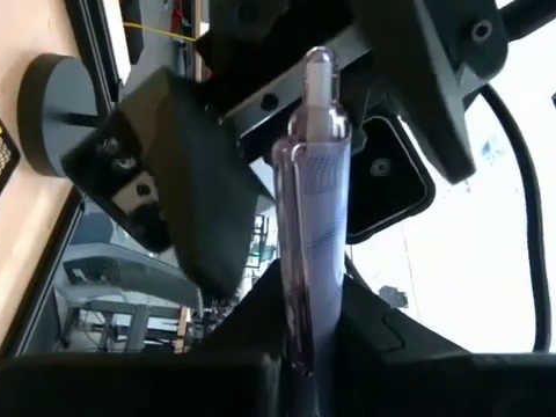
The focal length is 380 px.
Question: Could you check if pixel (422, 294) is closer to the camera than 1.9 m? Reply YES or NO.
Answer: NO

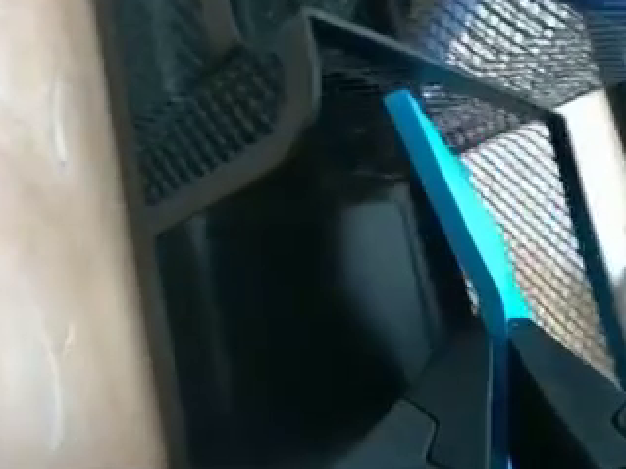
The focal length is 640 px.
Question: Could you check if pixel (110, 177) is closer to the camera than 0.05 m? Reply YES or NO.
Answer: NO

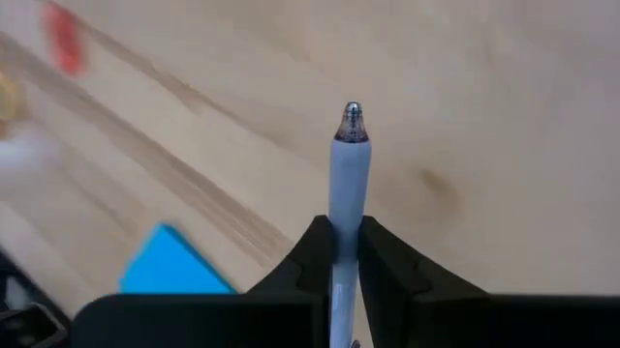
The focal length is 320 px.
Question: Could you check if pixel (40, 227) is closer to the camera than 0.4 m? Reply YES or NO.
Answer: YES

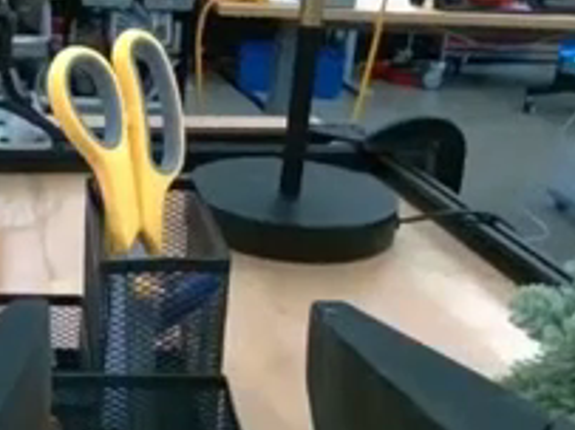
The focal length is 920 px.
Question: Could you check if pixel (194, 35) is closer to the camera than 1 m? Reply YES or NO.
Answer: NO

